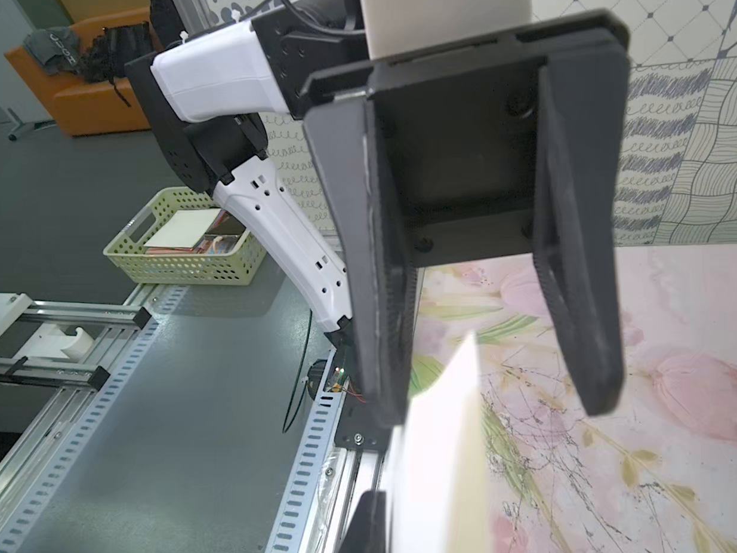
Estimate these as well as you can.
Q1. How far apart, point to point, are the surface at (564, 46) and the surface at (571, 469) in cm? Just the number.
A1. 46.4

Q2. Check: the sheet at (441, 487) nearer than 10 centimetres to camera? (Y/N)
A2. Y

Q3. Hey, which is nearer the camera, the surface at (660, 100) or the surface at (671, 466)?
A3. surface at (671, 466)

Q4. What's the difference between how far the surface at (722, 141) is and how far the surface at (724, 371) is from the camera in cm? Just the number.
A4. 7.6

Q5. What's the z-distance of the surface at (571, 469) from the camera in cm? Just the number.
A5. 44.2

Q6. distance from camera to the surface at (242, 541) in cm? Just the number.
A6. 48.3

